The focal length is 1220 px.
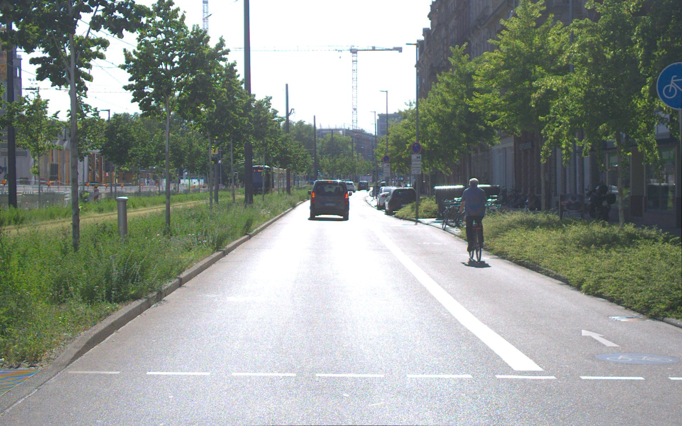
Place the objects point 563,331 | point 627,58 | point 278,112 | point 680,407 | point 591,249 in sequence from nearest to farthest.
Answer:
point 680,407 → point 563,331 → point 591,249 → point 627,58 → point 278,112

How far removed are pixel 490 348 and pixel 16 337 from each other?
14.7 feet

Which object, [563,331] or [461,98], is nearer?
[563,331]

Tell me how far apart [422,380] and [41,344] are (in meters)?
3.31

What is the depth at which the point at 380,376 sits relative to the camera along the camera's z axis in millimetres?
9939

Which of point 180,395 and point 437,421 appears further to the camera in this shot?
point 180,395

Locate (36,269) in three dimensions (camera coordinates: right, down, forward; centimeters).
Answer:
(-370, 74, 1487)

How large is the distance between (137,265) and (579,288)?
25.2 ft

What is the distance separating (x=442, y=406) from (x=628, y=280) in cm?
959

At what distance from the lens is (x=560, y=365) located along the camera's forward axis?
35.3 ft

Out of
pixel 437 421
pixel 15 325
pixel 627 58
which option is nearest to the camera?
pixel 437 421

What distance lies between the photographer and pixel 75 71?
17059 millimetres

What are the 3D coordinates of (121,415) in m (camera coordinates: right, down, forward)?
(-1.45, 1.37, 8.11)

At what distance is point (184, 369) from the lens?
10184 millimetres

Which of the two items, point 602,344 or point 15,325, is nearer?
point 15,325

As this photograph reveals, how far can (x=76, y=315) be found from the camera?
504 inches

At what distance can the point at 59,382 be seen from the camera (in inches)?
371

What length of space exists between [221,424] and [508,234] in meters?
24.0

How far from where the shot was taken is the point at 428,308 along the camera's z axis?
15.8 metres

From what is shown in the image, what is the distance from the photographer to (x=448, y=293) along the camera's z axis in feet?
59.1

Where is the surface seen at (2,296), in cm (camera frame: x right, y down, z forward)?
(-328, 85, 1186)

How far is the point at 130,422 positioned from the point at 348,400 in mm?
1763

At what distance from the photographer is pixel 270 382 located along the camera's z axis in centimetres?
958
